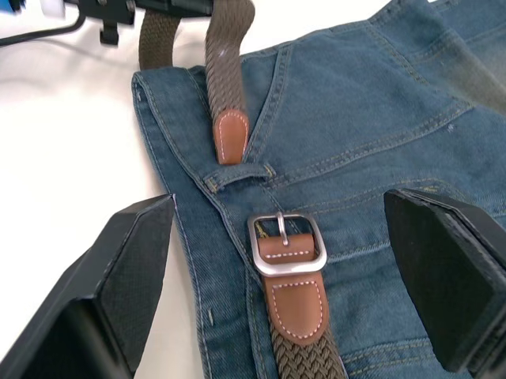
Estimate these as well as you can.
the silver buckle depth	157 millimetres.
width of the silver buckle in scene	39 millimetres.
